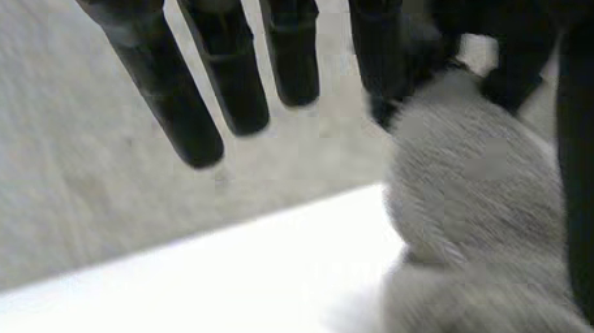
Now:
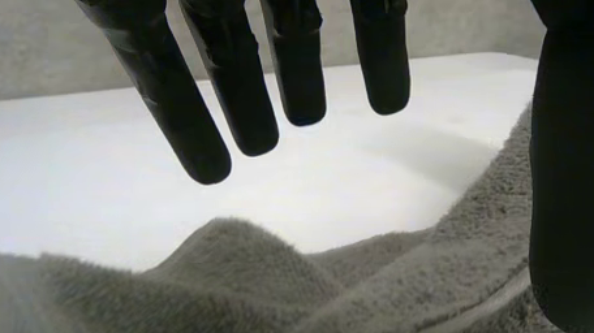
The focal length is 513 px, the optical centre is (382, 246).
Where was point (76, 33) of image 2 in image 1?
out of view
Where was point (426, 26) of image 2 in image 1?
[353, 159]
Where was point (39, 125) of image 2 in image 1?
out of view
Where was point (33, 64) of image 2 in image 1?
out of view
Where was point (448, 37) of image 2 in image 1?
[379, 164]
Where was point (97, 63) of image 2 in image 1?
[4, 264]
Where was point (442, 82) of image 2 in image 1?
[367, 213]
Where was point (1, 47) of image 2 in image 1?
out of view
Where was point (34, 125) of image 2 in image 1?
out of view
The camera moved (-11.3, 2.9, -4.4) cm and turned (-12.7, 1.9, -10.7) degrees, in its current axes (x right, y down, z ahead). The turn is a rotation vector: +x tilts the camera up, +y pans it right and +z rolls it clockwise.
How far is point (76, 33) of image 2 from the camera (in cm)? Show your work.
Same point in image 1: out of view, so can't triangulate
Estimated depth ≈ 60.6 cm
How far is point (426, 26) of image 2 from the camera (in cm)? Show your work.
Same point in image 1: (353, 159)
Lens distortion: small
Without the rotation = (353, 159) rotated by (12.7, -1.9, 10.7) degrees = (362, 30)
Shift in x = 362 - 426 = -64 px
Pixels from centre = 362 - 382 = -20 px
Depth = (focal length × move right - pixels from centre × move ahead) / shift = (513 × (-11.3) - (-20) × (-4.4)) / (-64) = (-5796.9 - 88) / (-64) = -5884.9 / (-64) = 92.0 cm
